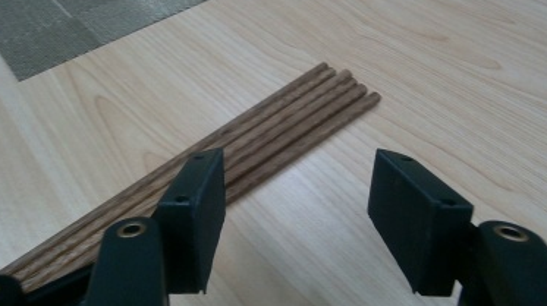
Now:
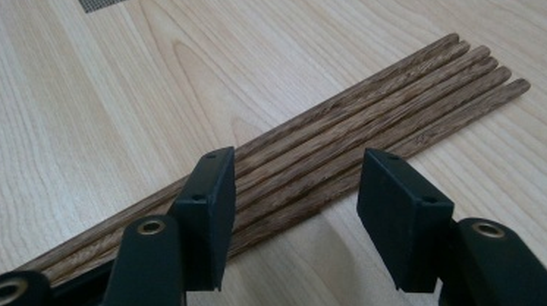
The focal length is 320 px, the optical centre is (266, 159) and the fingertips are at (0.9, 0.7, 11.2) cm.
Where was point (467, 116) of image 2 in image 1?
[329, 126]
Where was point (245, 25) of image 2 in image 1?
[156, 76]
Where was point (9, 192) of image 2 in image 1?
out of view
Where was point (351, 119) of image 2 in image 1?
[237, 140]
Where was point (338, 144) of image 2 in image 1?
[227, 161]
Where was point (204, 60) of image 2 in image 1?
[121, 109]
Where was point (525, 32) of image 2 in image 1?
[383, 55]
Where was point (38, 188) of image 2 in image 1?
out of view
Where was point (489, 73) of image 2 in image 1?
[349, 91]
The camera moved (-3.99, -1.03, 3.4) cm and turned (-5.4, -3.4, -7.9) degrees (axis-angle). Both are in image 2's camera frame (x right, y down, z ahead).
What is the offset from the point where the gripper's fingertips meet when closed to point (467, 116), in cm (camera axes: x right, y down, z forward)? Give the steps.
In image 1: (329, 126)
Lens distortion: small
With the camera's turn undone = (329, 126) rotated by (5.4, 3.4, 7.9) degrees = (356, 105)
Disparity in x = 356 − 467 = -111 px
Pixels from centre = 356 − 266 = 90 px
Depth = (focal length × move right − pixels from centre × move ahead) ÷ disparity = (320 × (-3.99) − 90 × 3.4) ÷ (-111) = (-1276.8 − 306) ÷ (-111) = -1582.8 ÷ (-111) = 14.3 cm
Right of the camera = (x − centre x) × depth ÷ focal length = (467 − 266) × 14.3 ÷ 320 = 9.0 cm
Down from the camera = (y − centre y) × depth ÷ focal length = (116 − 159) × 14.3 ÷ 320 = -1.9 cm
Offset = (right, down, depth) − fingertips = (9.0, -1.9, 14.3) − (0.9, 0.7, 11.2) = (8.1, -2.6, 3.1) cm
Would closing now pinch that exact spot? no
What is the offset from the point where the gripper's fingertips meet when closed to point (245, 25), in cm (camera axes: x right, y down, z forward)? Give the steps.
In image 1: (156, 76)
Lens distortion: small
With the camera's turn undone = (156, 76) rotated by (5.4, 3.4, 7.9) degrees = (188, 31)
Disparity in x = 188 − 245 = -57 px
Pixels from centre = 188 − 266 = -78 px
Depth = (focal length × move right − pixels from centre × move ahead) ÷ disparity = (320 × (-3.99) − (-78) × 3.4) ÷ (-57) = (-1276.8 − (-265.2)) ÷ (-57) = -1011.6 ÷ (-57) = 17.7 cm
Right of the camera = (x − centre x) × depth ÷ focal length = (245 − 266) × 17.7 ÷ 320 = -1.2 cm
Down from the camera = (y − centre y) × depth ÷ focal length = (25 − 159) × 17.7 ÷ 320 = -7.4 cm
Offset = (right, down, depth) − fingertips = (-1.2, -7.4, 17.7) − (0.9, 0.7, 11.2) = (-2.1, -8.1, 6.5) cm
Would closing now pinch that exact spot? no
